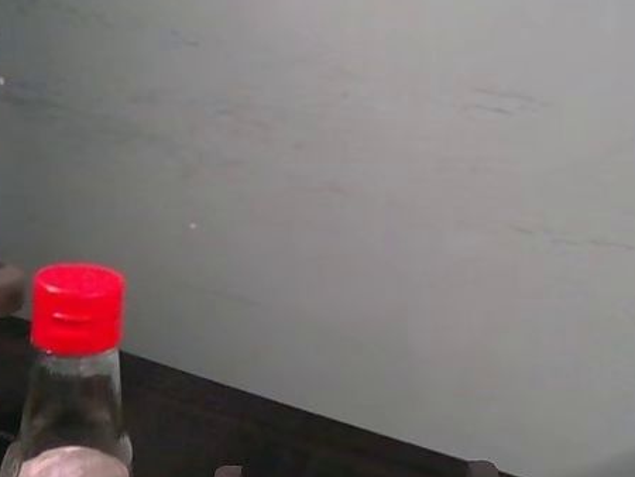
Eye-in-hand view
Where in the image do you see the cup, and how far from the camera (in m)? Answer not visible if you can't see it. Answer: not visible
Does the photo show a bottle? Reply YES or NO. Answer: YES
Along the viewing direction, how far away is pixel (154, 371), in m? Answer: 0.470 metres
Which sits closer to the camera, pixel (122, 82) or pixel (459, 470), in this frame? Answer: pixel (459, 470)
